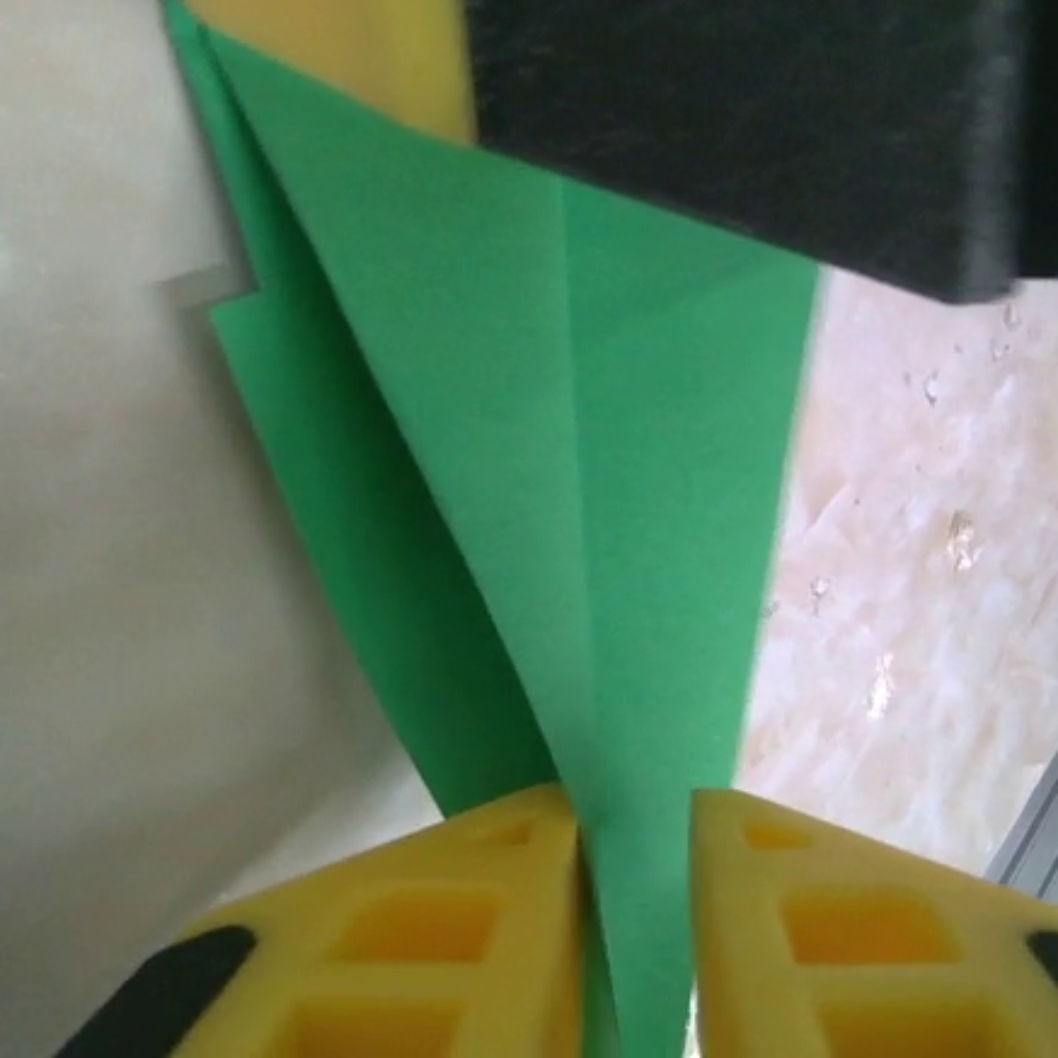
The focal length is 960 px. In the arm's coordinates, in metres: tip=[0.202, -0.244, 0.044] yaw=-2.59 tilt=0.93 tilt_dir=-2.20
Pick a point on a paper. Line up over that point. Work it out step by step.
Paper: at (536, 429)
Spot straight below the gripper: (439, 749)
Error right in the image ≈ -0.010 m, after correcting for the viewing angle (in raw pixels, the point is right of the landing spot)
Error up in the image ≈ 0.040 m
Image right, in the arm's axes = (cos(yaw), sin(yaw)) = (cos(-2.59), sin(-2.59)) = (-0.852, -0.524)
Image up, in the arm's axes = (-sin(yaw), cos(yaw)) = (0.524, -0.852)
Move = error right * image right + error up * image up = -0.010 * (-0.852, -0.524) + 0.040 * (0.524, -0.852) = (0.029, -0.029) m
New position = tip + move = (0.202, -0.244) + (0.029, -0.029) = (0.231, -0.273) m
Distance to move = sqrt(0.029^2 + (-0.029)^2) = 0.041 m
Lined up to begin with (within 0.02 m)? 0.041 >= 0.02, so no
